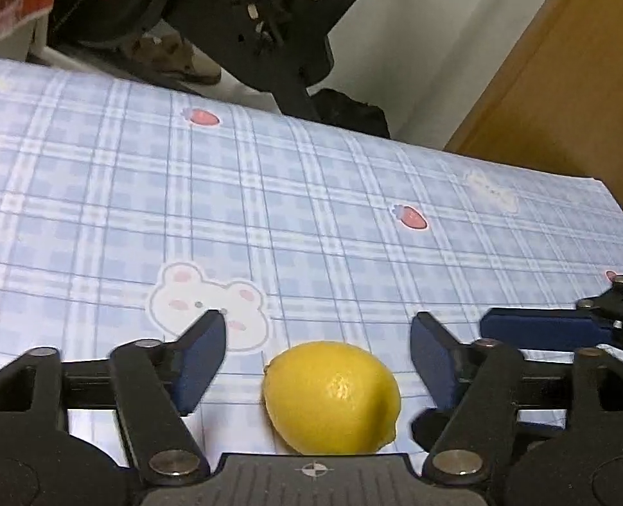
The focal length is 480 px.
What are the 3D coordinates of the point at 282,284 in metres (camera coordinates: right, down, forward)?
(-0.014, 0.015, 0.233)

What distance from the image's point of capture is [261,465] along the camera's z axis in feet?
0.204

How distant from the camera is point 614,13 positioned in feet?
1.408

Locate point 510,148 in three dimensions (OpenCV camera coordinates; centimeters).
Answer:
(26.5, -13.4, 58.8)

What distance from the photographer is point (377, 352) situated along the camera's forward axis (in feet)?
0.752

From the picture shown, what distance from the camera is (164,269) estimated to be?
0.211 m

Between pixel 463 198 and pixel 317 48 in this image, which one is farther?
pixel 317 48

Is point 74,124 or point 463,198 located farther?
point 463,198

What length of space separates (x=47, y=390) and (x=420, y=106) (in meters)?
1.192

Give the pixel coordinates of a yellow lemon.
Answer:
(333, 398)

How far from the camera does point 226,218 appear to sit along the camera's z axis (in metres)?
0.247

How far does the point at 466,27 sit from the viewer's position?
100.2 cm

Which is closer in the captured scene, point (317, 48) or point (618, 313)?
point (618, 313)

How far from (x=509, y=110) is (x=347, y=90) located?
0.663 m

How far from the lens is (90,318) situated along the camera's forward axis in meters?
0.180

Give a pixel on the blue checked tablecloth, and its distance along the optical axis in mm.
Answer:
[68,223], 203 mm

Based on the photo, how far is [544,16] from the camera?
0.473 m

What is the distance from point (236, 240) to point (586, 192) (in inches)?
17.03

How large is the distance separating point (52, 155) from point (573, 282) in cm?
37.2
